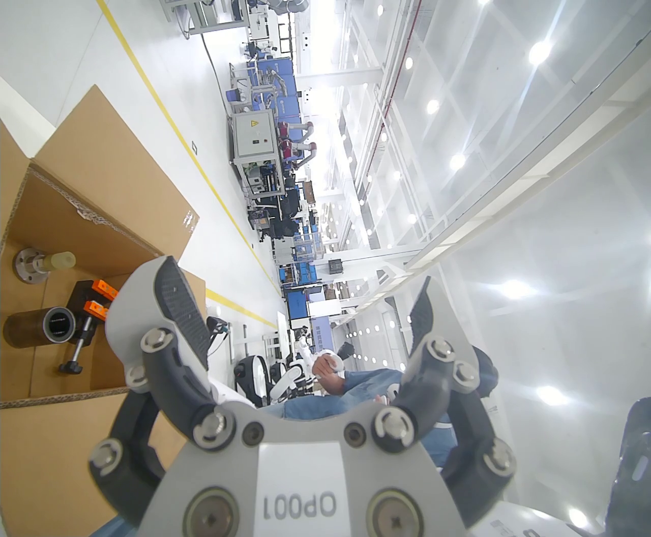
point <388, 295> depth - 6.32 m
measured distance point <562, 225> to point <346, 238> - 4.61 m
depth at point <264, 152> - 4.07 m
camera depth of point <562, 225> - 2.23 m
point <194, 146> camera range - 2.54 m
